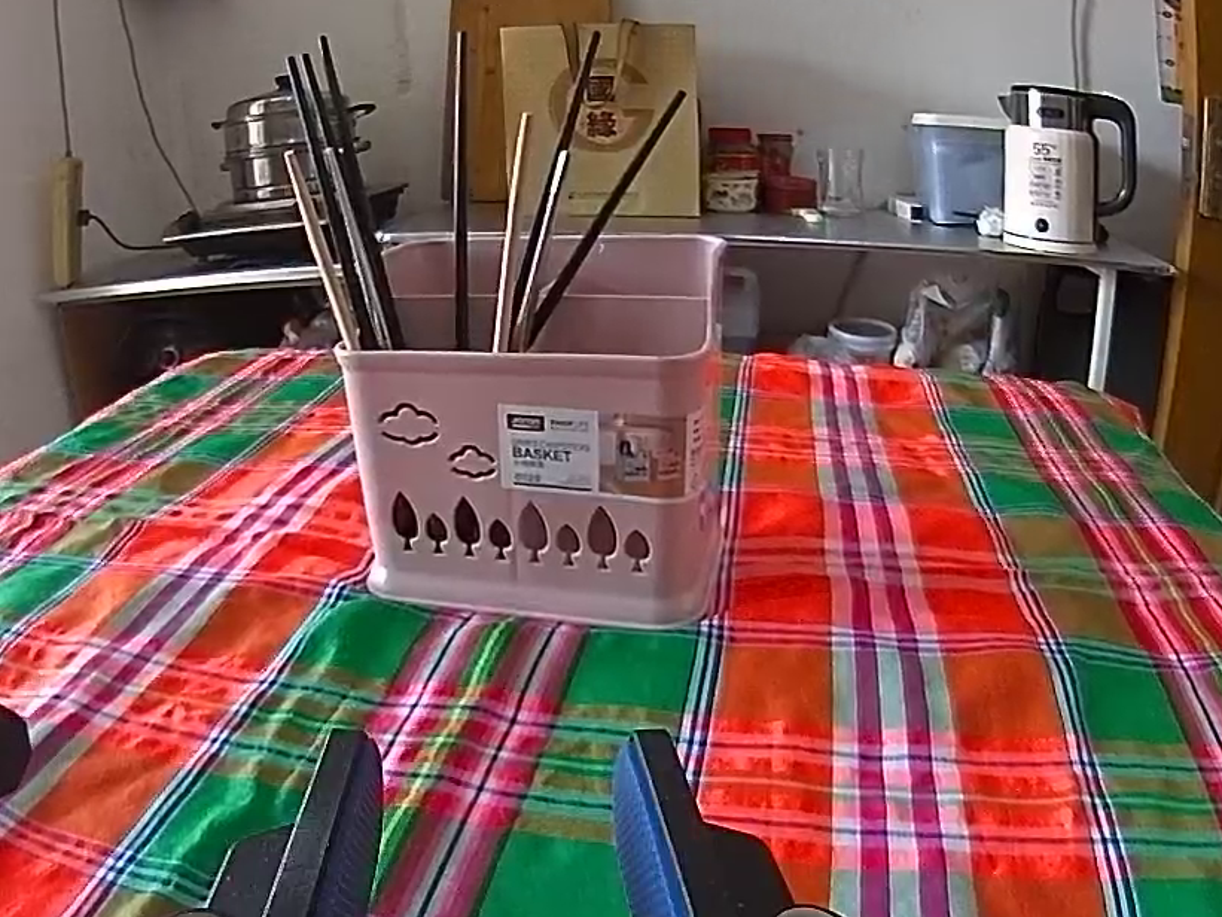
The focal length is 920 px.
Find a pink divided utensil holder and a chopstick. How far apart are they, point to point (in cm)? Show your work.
Pink divided utensil holder: pixel (551, 480), depth ≈ 35.0 cm
Chopstick: pixel (542, 319), depth ≈ 36.3 cm
Offset across the image ≈ 6.6 cm
Depth offset = 36.3 − 35.0 = 1.3 cm
Total distance = √(offset across the image² + depth offset²) = √(6.6² + 1.3²) = 6.7 cm
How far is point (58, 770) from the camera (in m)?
0.296
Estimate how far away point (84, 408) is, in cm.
161.0
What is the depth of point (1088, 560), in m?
0.366
